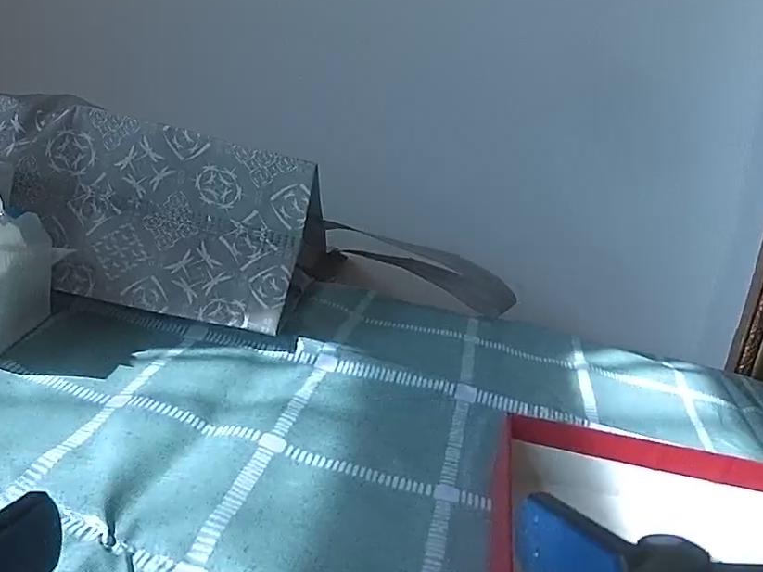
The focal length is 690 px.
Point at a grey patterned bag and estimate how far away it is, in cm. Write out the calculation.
Location: (170, 220)
Endpoints: (113, 301), (162, 125)
Span in pixels = √((162 − 113)² + (301 − 125)²) = 183 px
True span ≈ 12.2 cm
Distance = focal length × true span / span in pixels = 690 × 12.2 / 183 = 46.0 cm
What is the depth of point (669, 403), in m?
0.455
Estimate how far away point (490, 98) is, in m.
0.652
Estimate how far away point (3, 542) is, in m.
0.108
